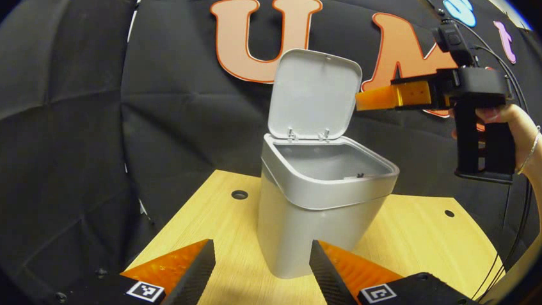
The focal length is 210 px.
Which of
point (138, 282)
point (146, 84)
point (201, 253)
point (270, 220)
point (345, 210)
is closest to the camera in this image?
point (138, 282)

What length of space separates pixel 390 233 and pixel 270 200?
17.82 inches

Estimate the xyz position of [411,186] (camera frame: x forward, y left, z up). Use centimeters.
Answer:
(69.9, -58.8, -15.5)

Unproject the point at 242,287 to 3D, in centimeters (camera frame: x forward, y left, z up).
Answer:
(34.3, 5.7, -32.3)

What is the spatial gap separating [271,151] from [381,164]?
21.7 centimetres

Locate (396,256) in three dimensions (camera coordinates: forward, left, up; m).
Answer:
(0.426, -0.357, -0.328)

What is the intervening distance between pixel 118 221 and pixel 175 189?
1.008 feet

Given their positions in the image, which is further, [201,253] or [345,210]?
[345,210]

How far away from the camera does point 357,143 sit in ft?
1.449

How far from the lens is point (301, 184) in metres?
0.263

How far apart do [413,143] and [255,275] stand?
68.1 centimetres

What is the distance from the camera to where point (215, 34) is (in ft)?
1.708

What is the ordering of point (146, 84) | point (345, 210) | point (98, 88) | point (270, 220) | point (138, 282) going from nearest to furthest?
point (138, 282) < point (345, 210) < point (270, 220) < point (98, 88) < point (146, 84)

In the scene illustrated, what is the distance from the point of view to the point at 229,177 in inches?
31.44

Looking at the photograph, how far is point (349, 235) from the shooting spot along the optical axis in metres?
0.341

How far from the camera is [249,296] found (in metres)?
0.321

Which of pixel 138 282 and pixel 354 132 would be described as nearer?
pixel 138 282

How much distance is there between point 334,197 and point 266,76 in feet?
1.480

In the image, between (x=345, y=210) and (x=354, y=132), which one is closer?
(x=345, y=210)

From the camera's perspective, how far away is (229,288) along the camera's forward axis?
33.4 centimetres

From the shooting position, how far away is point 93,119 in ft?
1.438

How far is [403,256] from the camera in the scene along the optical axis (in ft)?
1.382

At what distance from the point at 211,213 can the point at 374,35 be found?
76.2 cm
